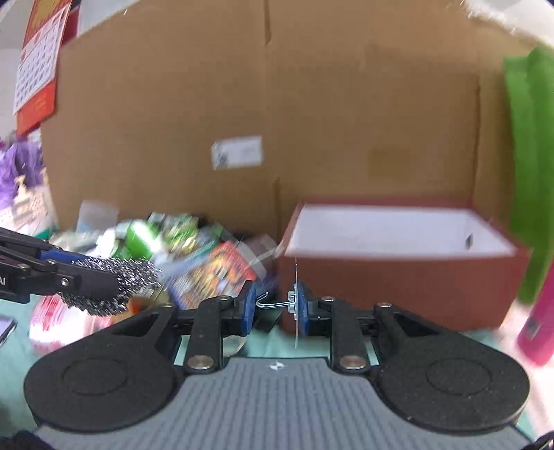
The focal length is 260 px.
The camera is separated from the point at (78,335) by 20 cm.
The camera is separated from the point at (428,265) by 21 cm.
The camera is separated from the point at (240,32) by 30 cm.
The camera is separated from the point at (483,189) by 33 cm.
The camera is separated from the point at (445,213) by 35 cm.
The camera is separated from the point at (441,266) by 20 cm.
